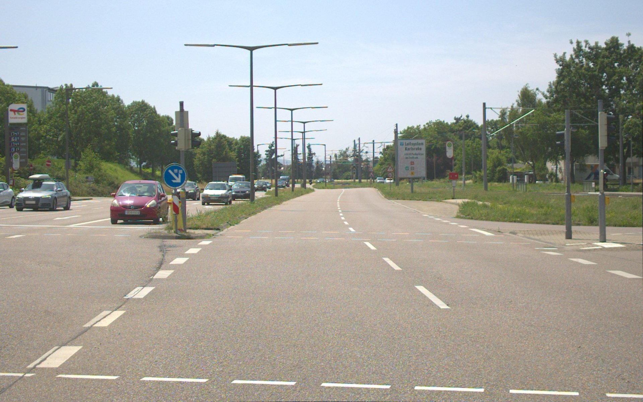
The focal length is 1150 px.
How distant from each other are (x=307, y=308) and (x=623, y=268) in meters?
8.46

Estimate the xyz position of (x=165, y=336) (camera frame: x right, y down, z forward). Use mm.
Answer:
(-1493, 1353, 11164)

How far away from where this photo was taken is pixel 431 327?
38.8ft

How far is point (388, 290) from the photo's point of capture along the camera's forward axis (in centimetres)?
1606

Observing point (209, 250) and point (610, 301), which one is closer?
point (610, 301)

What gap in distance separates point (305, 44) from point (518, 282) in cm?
4680

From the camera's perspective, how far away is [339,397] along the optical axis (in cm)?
805

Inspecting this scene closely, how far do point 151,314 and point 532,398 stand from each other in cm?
605

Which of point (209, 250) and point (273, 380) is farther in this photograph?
point (209, 250)

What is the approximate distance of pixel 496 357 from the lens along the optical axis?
10.0 meters

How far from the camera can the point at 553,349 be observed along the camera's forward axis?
412 inches

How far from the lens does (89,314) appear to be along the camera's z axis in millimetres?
13058

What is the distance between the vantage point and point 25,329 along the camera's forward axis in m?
11.7

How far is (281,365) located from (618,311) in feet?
18.4

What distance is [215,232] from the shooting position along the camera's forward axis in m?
30.9

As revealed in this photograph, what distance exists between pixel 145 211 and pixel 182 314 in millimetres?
26384

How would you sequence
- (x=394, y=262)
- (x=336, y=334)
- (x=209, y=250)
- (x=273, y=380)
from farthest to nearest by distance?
(x=209, y=250) → (x=394, y=262) → (x=336, y=334) → (x=273, y=380)

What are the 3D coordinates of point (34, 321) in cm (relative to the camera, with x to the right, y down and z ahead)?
(-306, 133, 1232)

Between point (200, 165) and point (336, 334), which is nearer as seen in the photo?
point (336, 334)

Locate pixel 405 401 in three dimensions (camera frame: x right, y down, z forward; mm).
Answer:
(599, 1405, 7943)

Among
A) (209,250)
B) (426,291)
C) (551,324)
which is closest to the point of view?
(551,324)

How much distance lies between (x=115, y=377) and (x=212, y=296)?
6.28 meters

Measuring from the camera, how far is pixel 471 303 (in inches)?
568
